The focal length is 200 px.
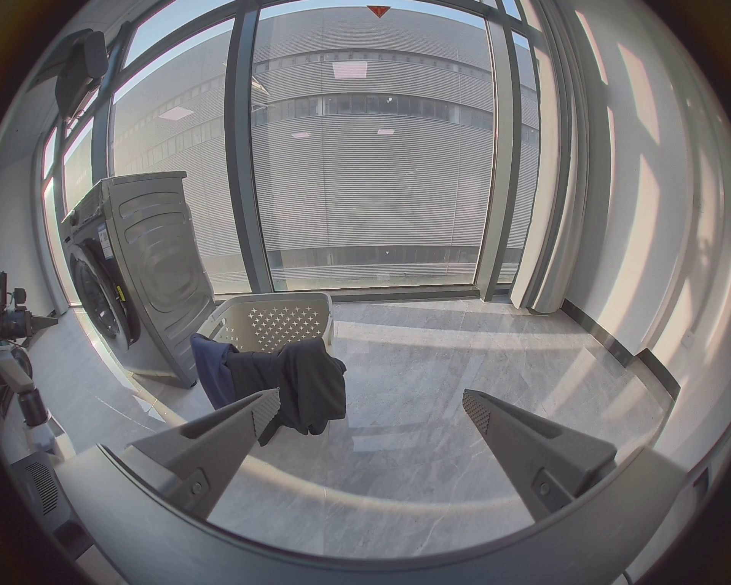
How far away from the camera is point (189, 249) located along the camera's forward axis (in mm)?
662

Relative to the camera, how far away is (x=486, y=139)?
893 mm

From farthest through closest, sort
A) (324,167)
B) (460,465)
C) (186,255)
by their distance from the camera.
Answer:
(324,167), (186,255), (460,465)

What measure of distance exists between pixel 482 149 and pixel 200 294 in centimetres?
169.5

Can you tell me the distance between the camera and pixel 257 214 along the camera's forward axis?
1032mm

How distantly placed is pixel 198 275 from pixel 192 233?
0.617ft

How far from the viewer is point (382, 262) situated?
1.248m

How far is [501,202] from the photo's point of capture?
3.157 ft

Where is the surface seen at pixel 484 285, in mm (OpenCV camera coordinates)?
(800, -53, 1218)

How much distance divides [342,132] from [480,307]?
51.79 inches

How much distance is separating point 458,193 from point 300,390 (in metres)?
1.260

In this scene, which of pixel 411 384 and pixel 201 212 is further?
pixel 201 212

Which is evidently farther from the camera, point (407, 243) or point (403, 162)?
point (407, 243)

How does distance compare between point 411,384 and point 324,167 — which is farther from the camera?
point 324,167

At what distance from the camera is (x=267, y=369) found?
413 mm

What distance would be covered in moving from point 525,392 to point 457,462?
42.3 cm

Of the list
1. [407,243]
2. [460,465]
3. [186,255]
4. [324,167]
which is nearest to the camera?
[460,465]

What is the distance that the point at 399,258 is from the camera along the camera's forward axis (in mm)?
1239

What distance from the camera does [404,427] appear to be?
1.834 feet

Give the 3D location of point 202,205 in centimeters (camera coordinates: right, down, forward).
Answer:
(-101.6, -54.3, 95.8)

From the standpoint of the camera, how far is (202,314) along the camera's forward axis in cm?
74.6

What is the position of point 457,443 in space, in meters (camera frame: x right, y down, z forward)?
(0.284, 0.467, 0.491)

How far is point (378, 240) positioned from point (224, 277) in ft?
3.559
